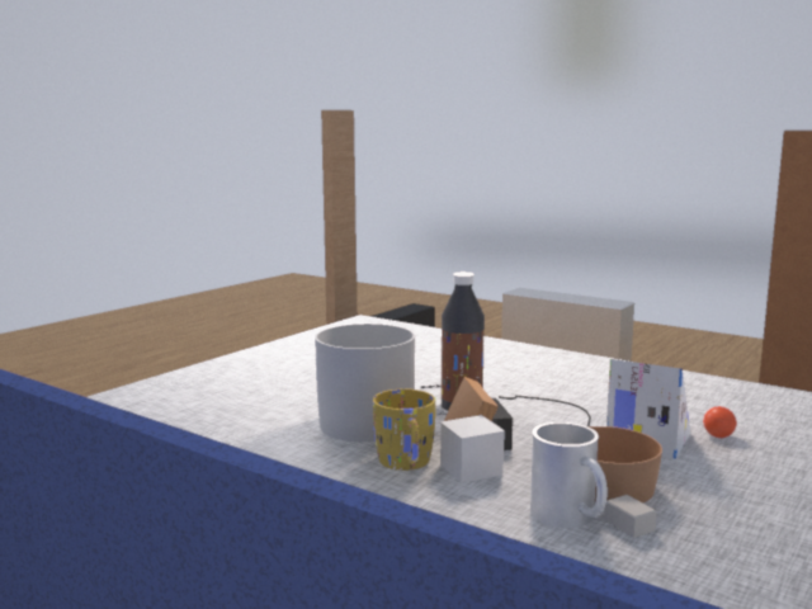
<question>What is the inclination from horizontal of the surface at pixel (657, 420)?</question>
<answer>90 deg</answer>
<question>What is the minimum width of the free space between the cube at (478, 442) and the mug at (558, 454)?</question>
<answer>8 centimeters</answer>
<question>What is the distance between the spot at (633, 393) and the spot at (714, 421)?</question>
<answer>13 centimeters</answer>
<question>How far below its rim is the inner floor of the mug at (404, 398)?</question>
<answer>8 centimeters</answer>
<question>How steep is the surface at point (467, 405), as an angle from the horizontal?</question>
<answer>65 deg</answer>
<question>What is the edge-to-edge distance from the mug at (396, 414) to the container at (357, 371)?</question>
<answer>3 centimeters</answer>
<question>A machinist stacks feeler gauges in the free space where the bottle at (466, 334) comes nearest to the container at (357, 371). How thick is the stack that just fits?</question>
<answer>6 centimeters</answer>
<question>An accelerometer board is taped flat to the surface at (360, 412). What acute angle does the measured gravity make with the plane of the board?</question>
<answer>2 deg</answer>
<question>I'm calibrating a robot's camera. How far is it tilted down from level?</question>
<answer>13 deg</answer>
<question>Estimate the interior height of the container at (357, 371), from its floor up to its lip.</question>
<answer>13 centimeters</answer>
